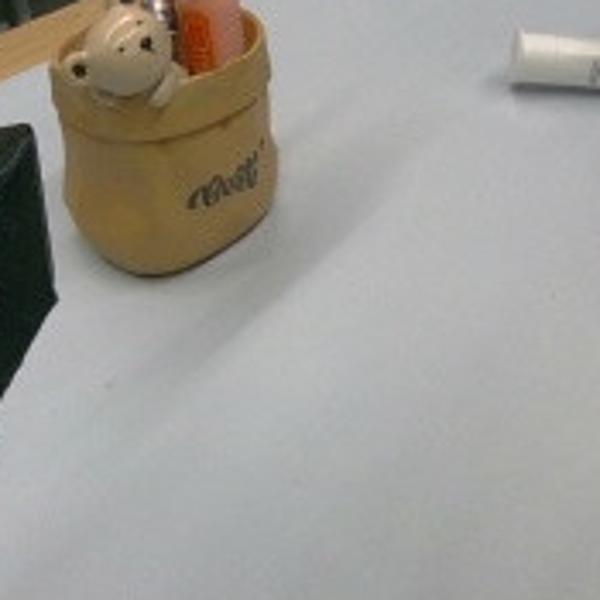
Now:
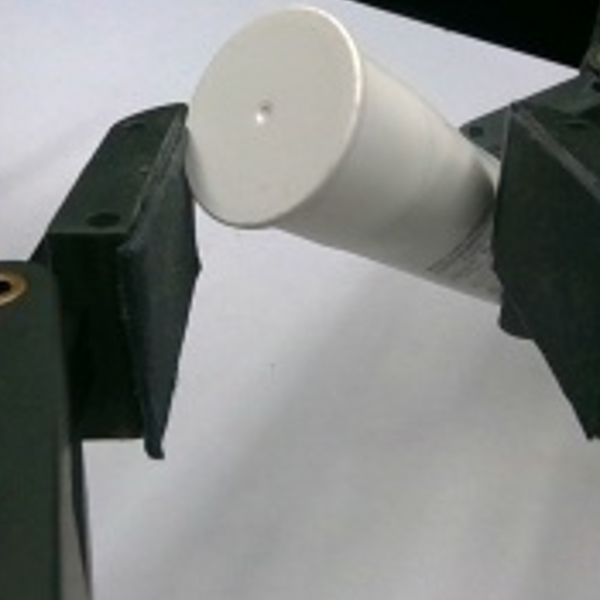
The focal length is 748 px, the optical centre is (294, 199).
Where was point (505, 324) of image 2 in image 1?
moved
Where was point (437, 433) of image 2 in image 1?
out of view
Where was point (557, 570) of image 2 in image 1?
out of view
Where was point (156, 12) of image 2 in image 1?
out of view
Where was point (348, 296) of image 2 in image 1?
out of view
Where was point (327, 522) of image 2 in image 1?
out of view
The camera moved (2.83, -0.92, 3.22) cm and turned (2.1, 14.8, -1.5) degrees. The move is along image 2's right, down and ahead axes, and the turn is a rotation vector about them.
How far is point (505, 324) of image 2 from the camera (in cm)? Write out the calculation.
Same point in image 1: it moved, so can't triangulate
Estimated depth ~ 12.6 cm
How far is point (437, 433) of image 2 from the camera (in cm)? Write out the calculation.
Same point in image 1: out of view, so can't triangulate
Estimated depth ~ 23.2 cm
